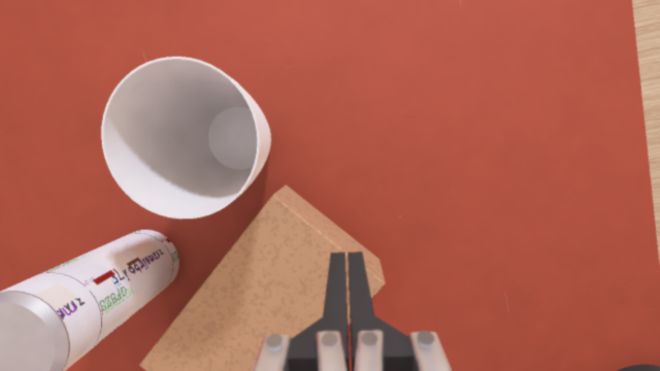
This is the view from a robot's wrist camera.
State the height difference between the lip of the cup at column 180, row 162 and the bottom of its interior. Roughly 106 millimetres.
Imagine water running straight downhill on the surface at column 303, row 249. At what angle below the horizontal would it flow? Roughly 0 degrees.
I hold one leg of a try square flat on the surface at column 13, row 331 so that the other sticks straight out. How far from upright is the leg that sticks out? Roughly 0 degrees.
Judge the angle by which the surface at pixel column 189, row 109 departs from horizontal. Roughly 80 degrees.
